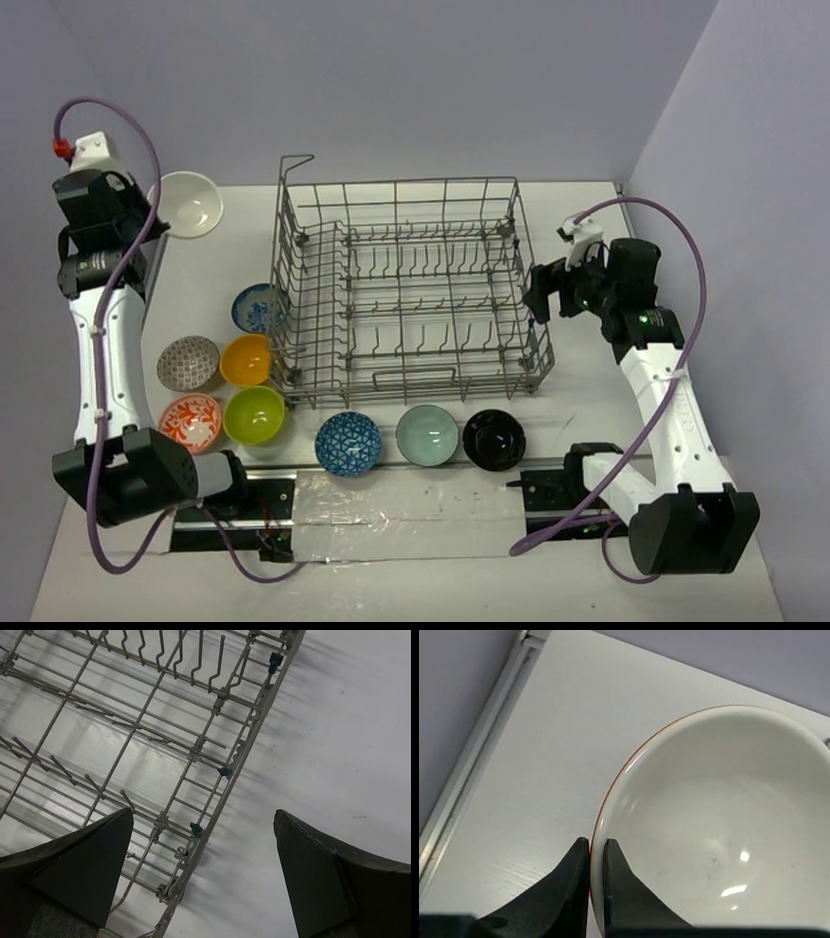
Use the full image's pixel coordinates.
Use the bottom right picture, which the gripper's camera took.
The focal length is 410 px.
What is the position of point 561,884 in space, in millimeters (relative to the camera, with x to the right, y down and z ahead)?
(-15, 24, 98)

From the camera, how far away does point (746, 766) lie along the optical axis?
18.3 centimetres

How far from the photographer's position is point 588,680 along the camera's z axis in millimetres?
551

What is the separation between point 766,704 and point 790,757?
439 millimetres

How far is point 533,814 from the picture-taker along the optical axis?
1.553 ft

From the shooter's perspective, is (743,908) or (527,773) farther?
(527,773)

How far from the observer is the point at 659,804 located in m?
0.183

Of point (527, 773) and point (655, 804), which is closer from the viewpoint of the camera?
point (655, 804)

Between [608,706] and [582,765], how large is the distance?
91mm

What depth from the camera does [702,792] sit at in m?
0.189

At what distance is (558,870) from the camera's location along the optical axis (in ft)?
0.356

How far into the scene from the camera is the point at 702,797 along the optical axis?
190 millimetres

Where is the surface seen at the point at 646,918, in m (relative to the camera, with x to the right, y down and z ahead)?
(0.004, 0.026, 0.078)

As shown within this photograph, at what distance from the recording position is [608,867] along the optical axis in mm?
112

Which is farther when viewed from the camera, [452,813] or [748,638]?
[748,638]

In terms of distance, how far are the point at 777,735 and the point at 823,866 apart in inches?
2.50

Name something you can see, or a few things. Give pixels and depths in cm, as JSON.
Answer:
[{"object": "white bowl", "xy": [731, 816], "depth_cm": 19.4}]

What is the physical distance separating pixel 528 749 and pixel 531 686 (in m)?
0.090
